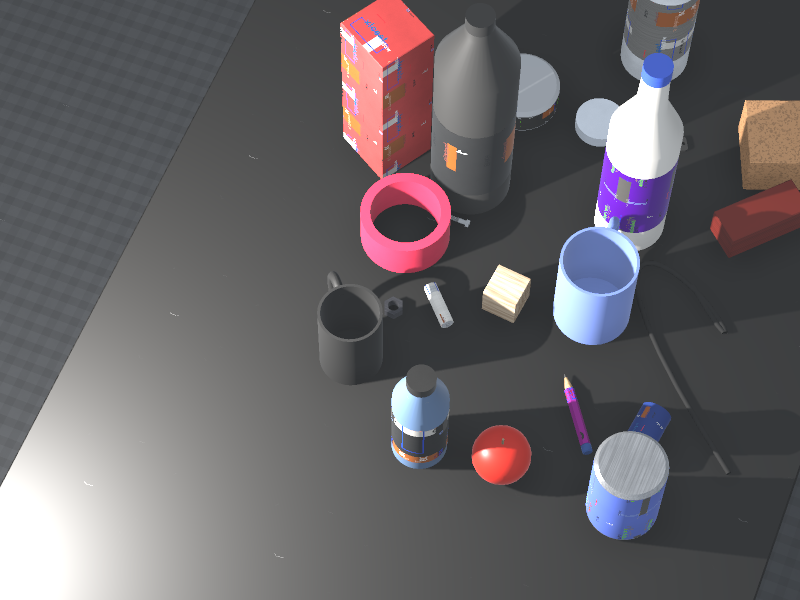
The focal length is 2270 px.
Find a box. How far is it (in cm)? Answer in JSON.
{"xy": [387, 85], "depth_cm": 234.5}
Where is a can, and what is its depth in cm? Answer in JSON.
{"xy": [626, 485], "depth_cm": 221.4}
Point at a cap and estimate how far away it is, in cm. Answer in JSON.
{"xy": [595, 121], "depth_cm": 252.5}
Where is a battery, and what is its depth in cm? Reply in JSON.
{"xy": [438, 305], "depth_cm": 241.6}
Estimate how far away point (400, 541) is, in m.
2.30
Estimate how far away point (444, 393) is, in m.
2.25
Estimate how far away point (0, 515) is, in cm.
231.4
